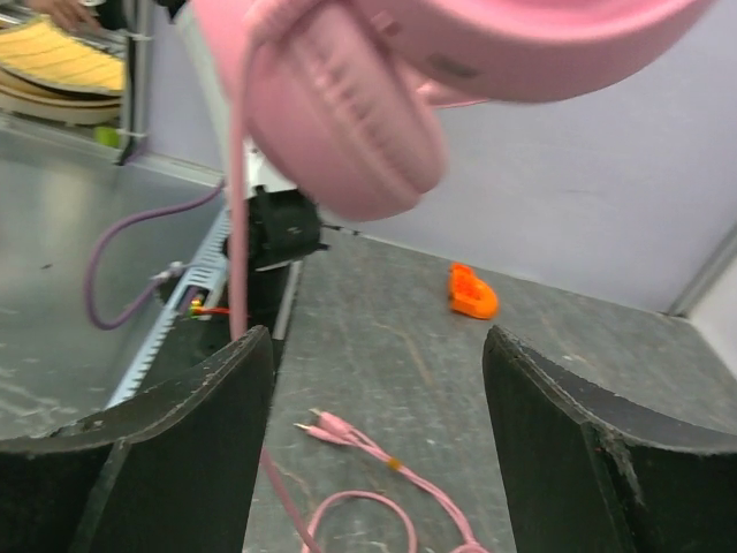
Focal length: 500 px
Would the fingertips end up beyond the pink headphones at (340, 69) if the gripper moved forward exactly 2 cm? No
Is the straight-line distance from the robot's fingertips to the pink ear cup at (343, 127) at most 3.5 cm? No
